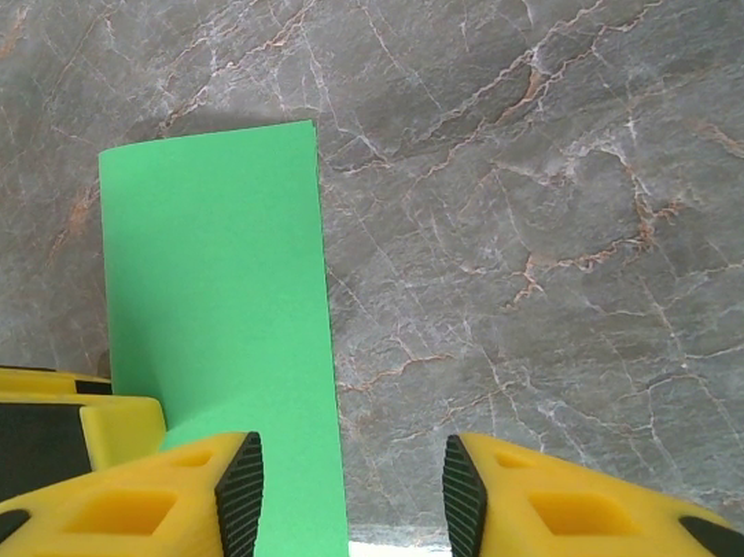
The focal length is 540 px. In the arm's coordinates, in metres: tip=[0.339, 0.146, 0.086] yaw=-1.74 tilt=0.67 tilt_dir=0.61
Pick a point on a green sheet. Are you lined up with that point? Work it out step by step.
Green sheet: at (218, 320)
Going straight down, the gripper lands at: (473, 375)
Gap right in the image ≈ -0.091 m
Gap up in the image ≈ 0.012 m
Image right, in the arm's axes = (cos(yaw), sin(yaw)) = (cos(-1.74), sin(-1.74)) = (-0.168, -0.986)
Image up, in the arm's axes = (-sin(yaw), cos(yaw)) = (0.986, -0.168)
Move = gap right * image right + gap up * image up = -0.091 * (-0.168, -0.986) + 0.012 * (0.986, -0.168) = (0.027, 0.088) m
Target = tip + move = (0.339, 0.146) + (0.027, 0.088) = (0.366, 0.234) m
Length of the move = sqrt(0.027^2 + 0.088^2) = 0.092 m
Lined up (within 0.02 m)? 0.092 >= 0.02, so no
